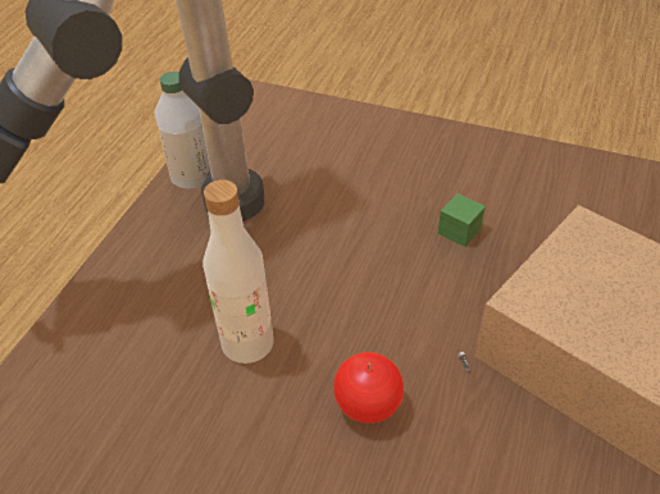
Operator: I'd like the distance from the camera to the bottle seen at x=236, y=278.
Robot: Approximately 69.0 centimetres.
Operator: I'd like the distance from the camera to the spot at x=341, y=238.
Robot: About 92.1 centimetres.
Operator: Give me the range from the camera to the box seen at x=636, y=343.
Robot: Depth: 68.7 centimetres.
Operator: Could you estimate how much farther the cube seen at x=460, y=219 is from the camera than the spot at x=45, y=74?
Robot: About 25.4 centimetres further away.
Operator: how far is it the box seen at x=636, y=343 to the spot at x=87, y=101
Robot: Close to 250.1 centimetres.
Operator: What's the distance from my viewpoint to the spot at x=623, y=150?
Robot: Looks like 248.5 centimetres.
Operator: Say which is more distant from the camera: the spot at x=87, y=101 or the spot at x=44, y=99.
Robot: The spot at x=87, y=101 sits farther back.
